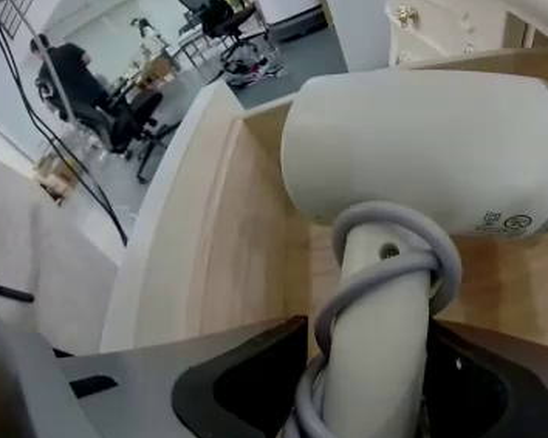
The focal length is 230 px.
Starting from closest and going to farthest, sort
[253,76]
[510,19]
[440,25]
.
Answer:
[510,19] → [440,25] → [253,76]

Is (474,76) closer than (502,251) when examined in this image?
Yes

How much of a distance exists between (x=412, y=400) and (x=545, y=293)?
0.118 meters

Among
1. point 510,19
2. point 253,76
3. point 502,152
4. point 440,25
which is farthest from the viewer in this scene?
point 253,76

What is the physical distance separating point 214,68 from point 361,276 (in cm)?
308.5

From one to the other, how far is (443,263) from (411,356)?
33mm

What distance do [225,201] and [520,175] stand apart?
13.9 cm

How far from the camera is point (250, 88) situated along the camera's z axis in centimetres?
178.2

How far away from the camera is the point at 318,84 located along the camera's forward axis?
3.19 inches

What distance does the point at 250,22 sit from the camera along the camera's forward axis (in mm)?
2392

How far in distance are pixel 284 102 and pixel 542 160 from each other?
0.148 metres

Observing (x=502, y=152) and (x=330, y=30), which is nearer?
(x=502, y=152)

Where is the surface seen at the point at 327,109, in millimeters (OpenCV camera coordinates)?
(17, -39, 76)

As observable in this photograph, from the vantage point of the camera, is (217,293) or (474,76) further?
(217,293)

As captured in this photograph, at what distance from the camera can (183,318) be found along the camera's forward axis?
103mm

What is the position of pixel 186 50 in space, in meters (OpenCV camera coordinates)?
(-1.501, -2.480, 3.237)

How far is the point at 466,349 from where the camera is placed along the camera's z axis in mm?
49

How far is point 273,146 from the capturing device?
0.180 meters

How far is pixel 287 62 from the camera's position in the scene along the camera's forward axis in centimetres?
176.4

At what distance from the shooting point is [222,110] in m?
0.161

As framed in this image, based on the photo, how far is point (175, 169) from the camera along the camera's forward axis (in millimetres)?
125

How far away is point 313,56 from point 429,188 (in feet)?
6.685

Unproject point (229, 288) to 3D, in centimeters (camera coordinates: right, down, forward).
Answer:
(-2.4, 3.6, 12.8)
